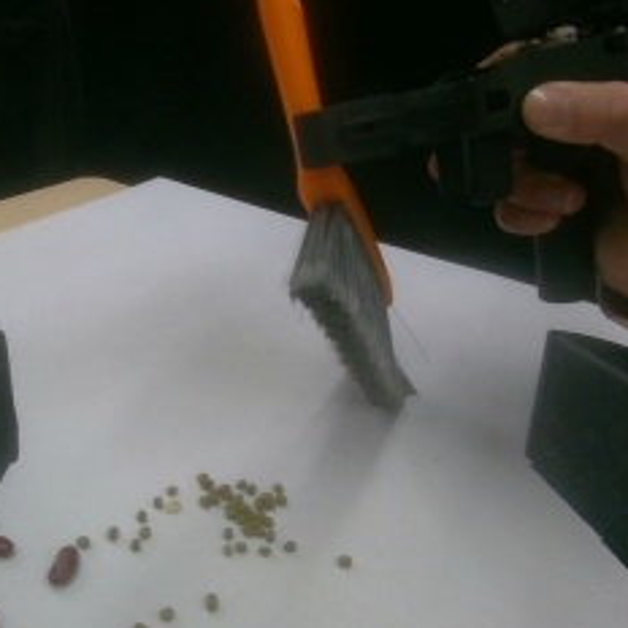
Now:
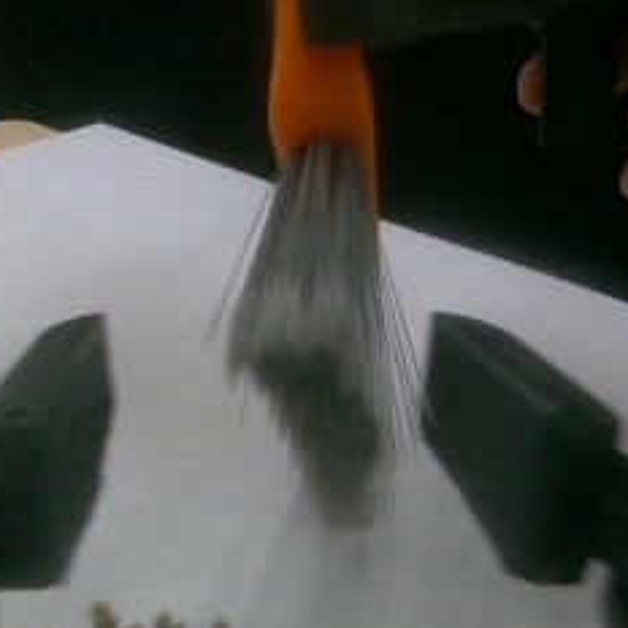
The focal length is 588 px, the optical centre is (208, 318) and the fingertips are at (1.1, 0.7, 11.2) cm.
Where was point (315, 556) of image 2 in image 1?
[341, 424]
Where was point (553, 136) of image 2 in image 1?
[446, 192]
